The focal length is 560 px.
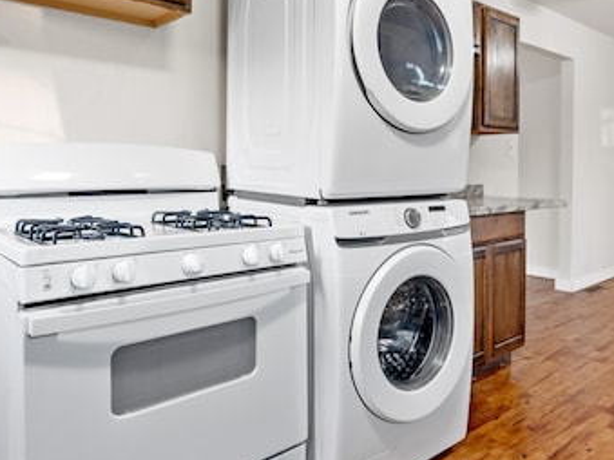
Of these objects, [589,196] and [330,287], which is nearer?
[330,287]

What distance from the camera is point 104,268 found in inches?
55.0

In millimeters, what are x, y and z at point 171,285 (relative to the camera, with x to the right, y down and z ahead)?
(-341, 135, 1520)

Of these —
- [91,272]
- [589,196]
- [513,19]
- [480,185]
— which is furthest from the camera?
[589,196]

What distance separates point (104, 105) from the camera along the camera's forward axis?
7.18 ft

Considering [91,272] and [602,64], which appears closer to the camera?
[91,272]

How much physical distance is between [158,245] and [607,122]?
508cm

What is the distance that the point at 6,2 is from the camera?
1961 millimetres

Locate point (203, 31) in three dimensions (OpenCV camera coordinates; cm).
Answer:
(-44, -86, 239)

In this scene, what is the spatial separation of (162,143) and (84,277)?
1.07m

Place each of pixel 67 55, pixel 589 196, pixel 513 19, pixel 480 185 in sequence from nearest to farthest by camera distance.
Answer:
pixel 67 55 → pixel 513 19 → pixel 480 185 → pixel 589 196

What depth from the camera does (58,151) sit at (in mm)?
1984

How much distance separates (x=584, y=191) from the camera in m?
4.82

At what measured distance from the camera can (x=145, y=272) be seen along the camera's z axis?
57.4 inches

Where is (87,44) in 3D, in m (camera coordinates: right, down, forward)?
(-0.80, -0.70, 2.13)

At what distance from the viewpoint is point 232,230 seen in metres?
1.64

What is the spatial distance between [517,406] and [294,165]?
5.37 ft

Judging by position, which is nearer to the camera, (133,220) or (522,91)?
(133,220)

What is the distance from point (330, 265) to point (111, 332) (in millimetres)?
666

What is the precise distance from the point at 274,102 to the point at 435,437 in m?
1.40

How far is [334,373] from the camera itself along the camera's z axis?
184 centimetres

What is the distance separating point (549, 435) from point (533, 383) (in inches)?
22.7

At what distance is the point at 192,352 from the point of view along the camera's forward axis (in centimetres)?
162
